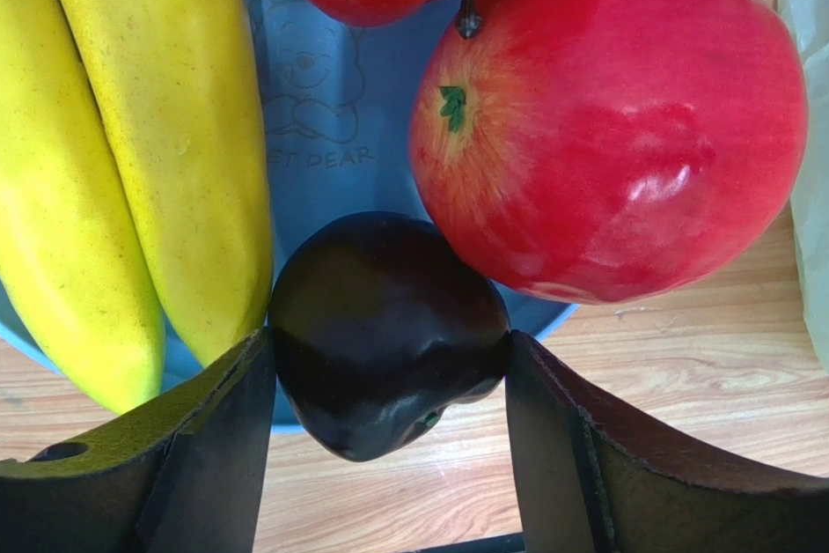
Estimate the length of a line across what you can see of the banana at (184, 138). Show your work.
Real size ≈ 3.4 cm
Endpoints: (116, 161), (262, 113)
Apparent size = √((262 - 116)² + (161 - 113)²) = 154 px
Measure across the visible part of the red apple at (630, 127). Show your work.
Real size ≈ 7.8 cm
Endpoints: (410, 127), (805, 127)
Apparent size = 805 - 410 = 395 px
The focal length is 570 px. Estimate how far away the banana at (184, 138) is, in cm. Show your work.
Depth = focal length · real size / apparent size = 570 · 3.4 / 154 = 12.6 cm
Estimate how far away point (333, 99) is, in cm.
15.7
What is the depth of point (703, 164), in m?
0.100
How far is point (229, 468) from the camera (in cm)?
9.7
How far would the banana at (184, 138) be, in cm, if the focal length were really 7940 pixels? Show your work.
Depth = focal length · real size / apparent size = 7940 · 3.4 / 154 = 175.3 cm
